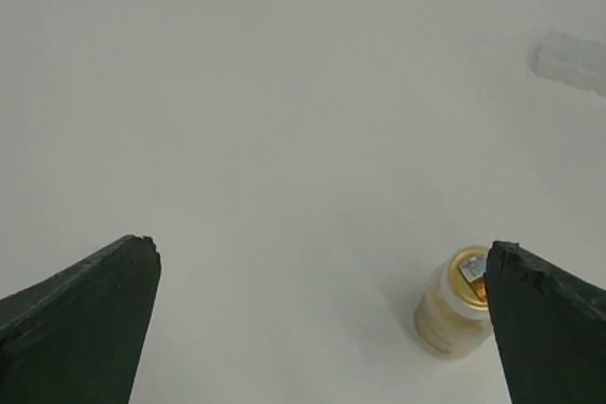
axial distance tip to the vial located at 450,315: 6.7 cm.
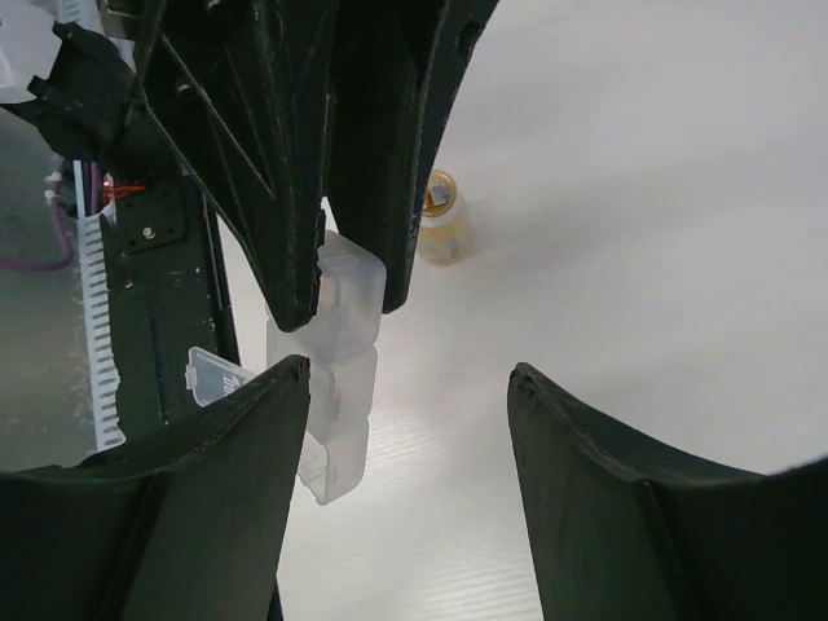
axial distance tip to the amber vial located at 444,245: 21.1 cm.
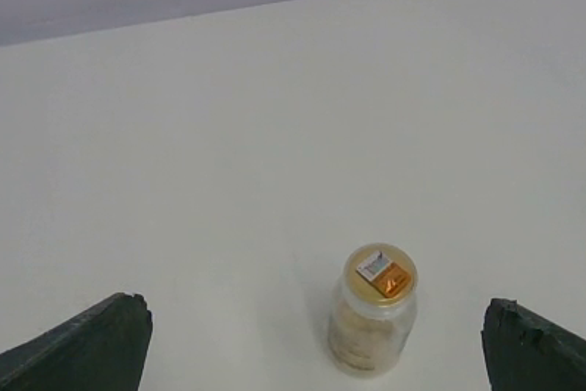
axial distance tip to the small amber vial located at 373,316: 8.4 cm.
